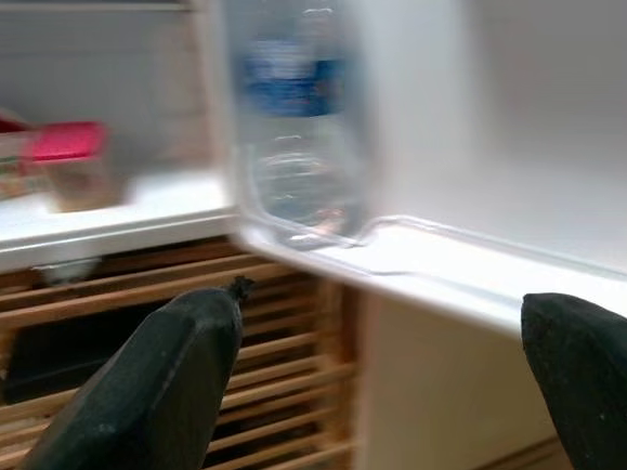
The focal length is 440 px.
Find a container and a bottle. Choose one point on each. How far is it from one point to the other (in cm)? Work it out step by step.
Container: at (66, 152), depth ~ 44.2 cm
Bottle: at (297, 54), depth ~ 28.1 cm
Offset across the image ~ 25.2 cm
Depth offset = 44.2 - 28.1 = 16.1 cm
Straight-line distance = sqrt(offset across the image**2 + depth offset**2) = sqrt(25.2**2 + 16.1**2) = 29.9 cm
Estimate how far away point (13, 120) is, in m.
0.478
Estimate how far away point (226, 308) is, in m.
0.086
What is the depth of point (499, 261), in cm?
33.3
